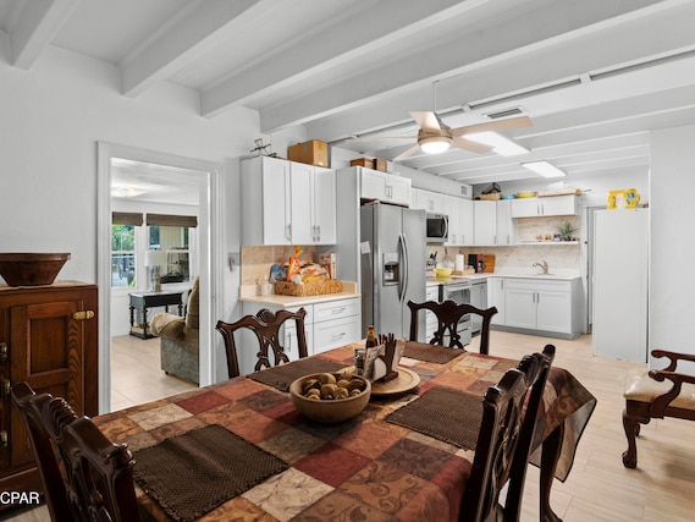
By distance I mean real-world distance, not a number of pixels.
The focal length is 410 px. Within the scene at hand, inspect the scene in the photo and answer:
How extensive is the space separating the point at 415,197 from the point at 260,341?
13.3 ft

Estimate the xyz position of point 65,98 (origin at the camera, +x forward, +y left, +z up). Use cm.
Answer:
(266, 186, 107)

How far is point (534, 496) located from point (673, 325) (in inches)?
110

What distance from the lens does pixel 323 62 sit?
2410mm

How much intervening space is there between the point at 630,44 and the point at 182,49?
253 cm

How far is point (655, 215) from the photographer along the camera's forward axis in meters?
4.02

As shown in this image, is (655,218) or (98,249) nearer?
(98,249)

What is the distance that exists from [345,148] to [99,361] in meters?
3.12

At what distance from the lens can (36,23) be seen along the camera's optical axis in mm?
2052

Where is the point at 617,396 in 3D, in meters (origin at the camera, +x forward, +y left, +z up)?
(3.80, -2.48, -1.25)

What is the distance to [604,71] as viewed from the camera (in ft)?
8.28

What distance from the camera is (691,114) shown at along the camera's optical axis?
3627 millimetres

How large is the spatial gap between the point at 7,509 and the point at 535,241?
7.01 meters

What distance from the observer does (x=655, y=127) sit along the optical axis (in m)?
3.99

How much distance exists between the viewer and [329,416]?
1284mm

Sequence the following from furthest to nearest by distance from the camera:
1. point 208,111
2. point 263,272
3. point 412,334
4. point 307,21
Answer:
point 263,272, point 208,111, point 412,334, point 307,21

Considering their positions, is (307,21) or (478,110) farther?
(478,110)

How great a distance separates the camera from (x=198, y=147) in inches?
133

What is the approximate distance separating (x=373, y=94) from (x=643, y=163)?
4.65m

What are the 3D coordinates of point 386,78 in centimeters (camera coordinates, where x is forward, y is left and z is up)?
(284, -27, 126)

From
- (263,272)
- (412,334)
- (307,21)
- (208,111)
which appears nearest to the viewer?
(307,21)

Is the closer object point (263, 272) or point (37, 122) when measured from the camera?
point (37, 122)

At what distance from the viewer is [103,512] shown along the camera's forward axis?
0.75 meters
